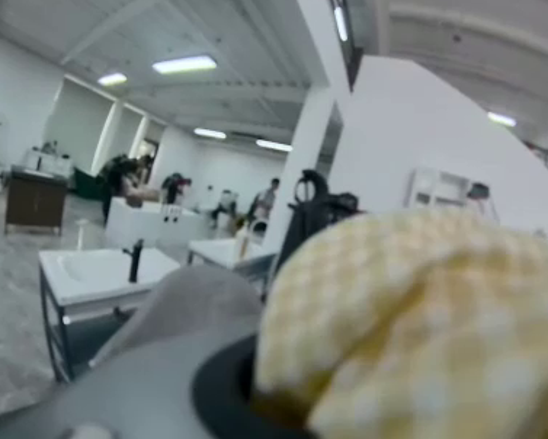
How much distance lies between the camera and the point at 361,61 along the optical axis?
2786mm

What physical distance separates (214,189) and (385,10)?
6164mm

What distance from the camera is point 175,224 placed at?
382.0 cm

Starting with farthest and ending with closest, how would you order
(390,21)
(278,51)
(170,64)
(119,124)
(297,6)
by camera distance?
(119,124)
(390,21)
(170,64)
(278,51)
(297,6)

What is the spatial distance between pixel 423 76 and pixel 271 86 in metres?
2.346

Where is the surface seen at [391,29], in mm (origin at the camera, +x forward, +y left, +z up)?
(3902, -2839, 4936)

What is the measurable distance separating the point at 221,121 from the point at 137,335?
18.725 ft

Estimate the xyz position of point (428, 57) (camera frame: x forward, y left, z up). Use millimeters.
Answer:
(4055, -4027, 4434)

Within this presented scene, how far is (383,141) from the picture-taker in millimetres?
2608

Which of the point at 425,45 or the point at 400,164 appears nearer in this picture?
the point at 400,164

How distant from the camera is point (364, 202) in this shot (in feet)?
8.768

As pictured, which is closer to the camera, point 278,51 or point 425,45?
point 278,51

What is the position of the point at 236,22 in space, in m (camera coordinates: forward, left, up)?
(1.749, 0.479, 1.959)

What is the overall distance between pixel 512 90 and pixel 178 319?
8.484 m

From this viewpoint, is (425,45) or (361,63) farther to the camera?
(425,45)

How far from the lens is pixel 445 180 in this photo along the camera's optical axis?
2210 mm

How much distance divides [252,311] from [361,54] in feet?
13.237

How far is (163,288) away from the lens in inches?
21.11

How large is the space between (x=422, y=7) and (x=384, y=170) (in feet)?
14.469

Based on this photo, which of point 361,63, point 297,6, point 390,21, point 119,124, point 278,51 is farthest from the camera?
point 119,124

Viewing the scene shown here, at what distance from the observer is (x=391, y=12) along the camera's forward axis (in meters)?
3.372

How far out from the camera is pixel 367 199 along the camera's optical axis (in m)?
2.657

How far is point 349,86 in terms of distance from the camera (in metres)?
2.830
